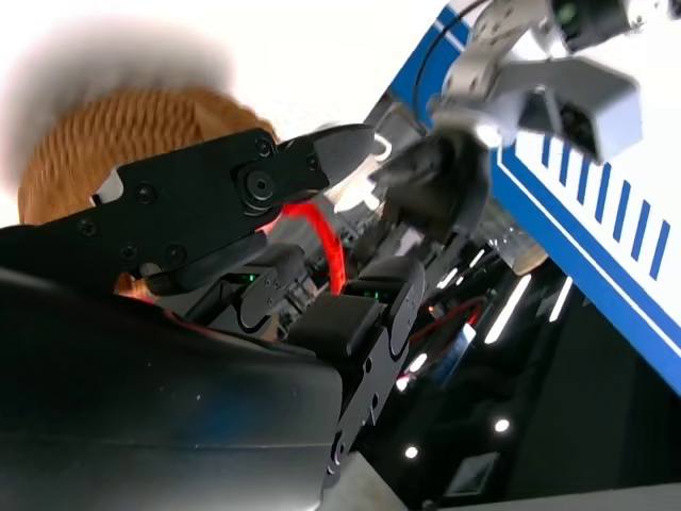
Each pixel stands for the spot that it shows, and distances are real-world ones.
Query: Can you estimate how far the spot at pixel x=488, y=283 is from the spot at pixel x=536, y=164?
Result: 3.937 meters
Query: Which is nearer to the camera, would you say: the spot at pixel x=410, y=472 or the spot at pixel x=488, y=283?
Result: the spot at pixel x=410, y=472
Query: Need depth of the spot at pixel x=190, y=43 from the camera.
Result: 0.279 meters
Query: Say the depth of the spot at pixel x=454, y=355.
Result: 4.111 meters
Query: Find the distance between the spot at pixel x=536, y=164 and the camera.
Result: 1.089 meters
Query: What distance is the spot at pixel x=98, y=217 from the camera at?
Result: 0.069 meters
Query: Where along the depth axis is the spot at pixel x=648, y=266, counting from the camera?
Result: 1.020 meters
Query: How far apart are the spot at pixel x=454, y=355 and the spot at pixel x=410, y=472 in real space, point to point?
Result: 1.283 meters
